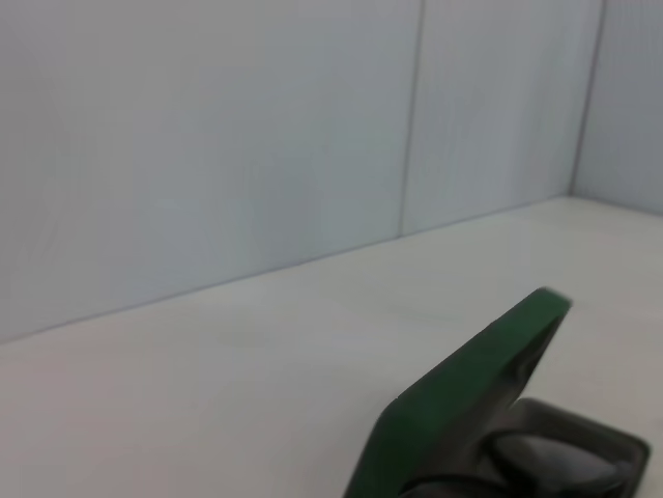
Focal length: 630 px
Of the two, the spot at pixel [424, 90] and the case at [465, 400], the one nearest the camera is the case at [465, 400].
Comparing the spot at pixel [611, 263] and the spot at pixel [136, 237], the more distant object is the spot at pixel [611, 263].
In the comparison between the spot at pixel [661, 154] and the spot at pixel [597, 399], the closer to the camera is the spot at pixel [597, 399].
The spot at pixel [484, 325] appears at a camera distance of 18 inches.
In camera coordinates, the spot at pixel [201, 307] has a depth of 18 inches.
